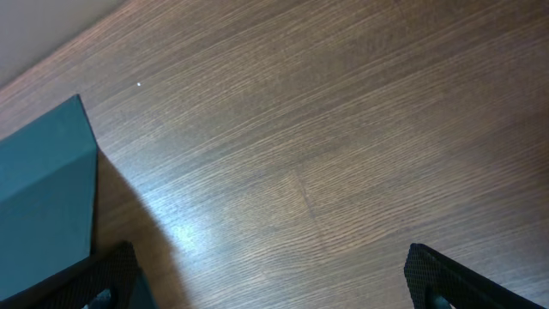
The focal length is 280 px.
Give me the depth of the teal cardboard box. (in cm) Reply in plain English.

The teal cardboard box sits 37.2 cm from the camera.

